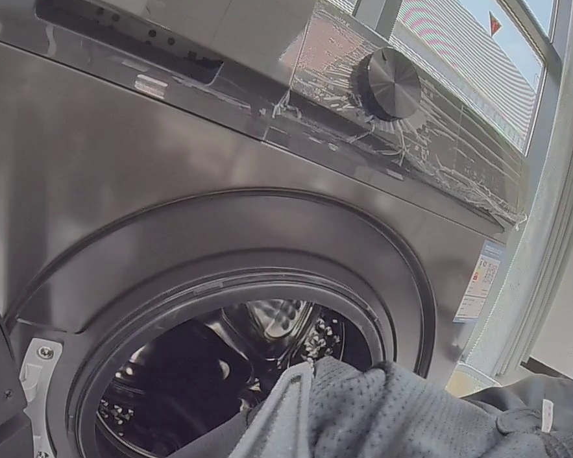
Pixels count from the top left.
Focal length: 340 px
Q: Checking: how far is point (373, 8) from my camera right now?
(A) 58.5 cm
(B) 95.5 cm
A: B
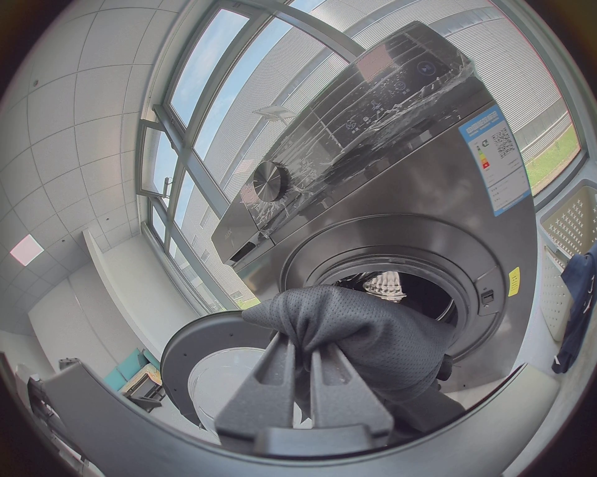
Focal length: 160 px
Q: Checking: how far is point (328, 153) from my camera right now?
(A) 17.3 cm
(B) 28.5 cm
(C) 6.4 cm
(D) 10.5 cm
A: A
